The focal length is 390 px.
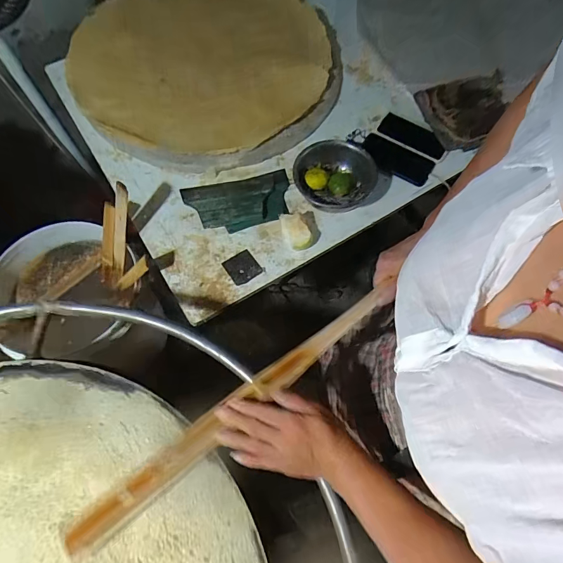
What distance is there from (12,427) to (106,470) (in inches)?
5.28

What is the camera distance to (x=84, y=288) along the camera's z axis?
0.811m

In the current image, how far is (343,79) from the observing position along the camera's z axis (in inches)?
37.07

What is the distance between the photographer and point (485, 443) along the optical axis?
0.728 feet

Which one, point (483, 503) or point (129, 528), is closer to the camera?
point (483, 503)

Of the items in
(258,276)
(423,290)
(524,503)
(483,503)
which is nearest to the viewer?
(524,503)

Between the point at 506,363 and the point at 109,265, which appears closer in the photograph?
the point at 506,363

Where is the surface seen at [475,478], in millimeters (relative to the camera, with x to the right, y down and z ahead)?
(114, 116, 229)

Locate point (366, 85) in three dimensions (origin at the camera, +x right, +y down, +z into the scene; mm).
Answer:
(210, -482, 958)

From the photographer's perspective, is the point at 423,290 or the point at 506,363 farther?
the point at 423,290

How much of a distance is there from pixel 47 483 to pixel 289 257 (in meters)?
0.515

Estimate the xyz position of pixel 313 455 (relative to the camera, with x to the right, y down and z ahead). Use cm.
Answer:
(3.6, 19.7, 44.1)

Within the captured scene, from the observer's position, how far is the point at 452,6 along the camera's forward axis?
3.536ft

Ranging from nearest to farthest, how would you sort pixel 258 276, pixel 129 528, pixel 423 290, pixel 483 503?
pixel 483 503, pixel 423 290, pixel 129 528, pixel 258 276

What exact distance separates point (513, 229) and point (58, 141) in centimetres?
137.5

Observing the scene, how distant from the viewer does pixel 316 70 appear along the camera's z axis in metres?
0.983

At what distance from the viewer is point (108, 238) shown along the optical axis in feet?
2.617

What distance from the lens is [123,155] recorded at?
34.09 inches

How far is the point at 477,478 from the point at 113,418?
1.364 ft

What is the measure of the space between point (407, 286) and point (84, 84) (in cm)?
89.1

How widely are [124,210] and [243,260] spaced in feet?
0.815

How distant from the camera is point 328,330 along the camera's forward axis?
541 millimetres

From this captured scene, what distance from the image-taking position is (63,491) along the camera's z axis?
0.445 metres
